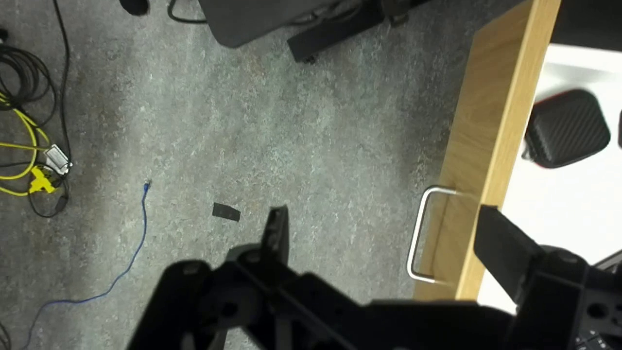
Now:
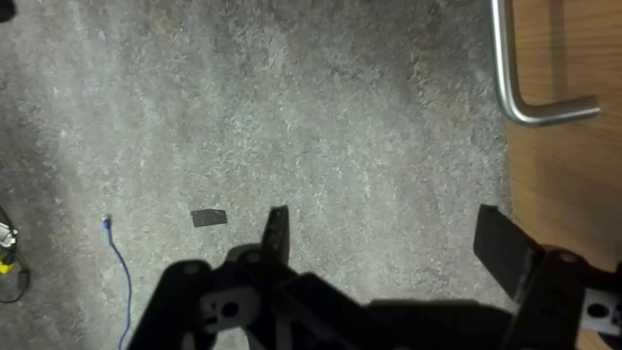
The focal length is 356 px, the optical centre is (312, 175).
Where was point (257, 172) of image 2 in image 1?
[276, 193]
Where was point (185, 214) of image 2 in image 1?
[209, 203]
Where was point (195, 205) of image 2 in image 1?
[219, 199]
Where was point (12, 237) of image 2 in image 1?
[67, 168]
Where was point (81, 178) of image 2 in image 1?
[141, 146]
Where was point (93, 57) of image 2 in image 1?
[189, 65]
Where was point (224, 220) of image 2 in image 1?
[237, 219]
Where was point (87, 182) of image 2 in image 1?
[144, 150]
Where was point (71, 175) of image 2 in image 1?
[134, 140]
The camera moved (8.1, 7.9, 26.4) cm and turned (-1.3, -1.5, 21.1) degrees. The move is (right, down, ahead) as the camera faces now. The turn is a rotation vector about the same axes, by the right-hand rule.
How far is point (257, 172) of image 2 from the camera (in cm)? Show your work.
Same point in image 1: (276, 193)
Lens distortion: small
Without the rotation = (276, 193) rotated by (1.3, 1.5, -21.1) degrees = (293, 195)
Disparity in x = 293 - 257 = 36 px
Pixels from centre = 293 - 312 = -19 px
Depth = (focal length * move right - pixels from centre * move ahead) / disparity = (356 * 8.1 - (-19) * 26.4) / 36 = (2883.6 - (-501.6)) / 36 = 3385.2 / 36 = 94.0 cm
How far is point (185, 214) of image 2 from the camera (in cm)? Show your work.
Same point in image 1: (209, 203)
Lens distortion: small
Without the rotation = (209, 203) rotated by (1.3, 1.5, -21.1) degrees = (234, 228)
Disparity in x = 234 - 185 = 49 px
Pixels from centre = 234 - 312 = -78 px
Depth = (focal length * move right - pixels from centre * move ahead) / disparity = (356 * 8.1 - (-78) * 26.4) / 49 = (2883.6 - (-2059.2)) / 49 = 4942.8 / 49 = 100.9 cm
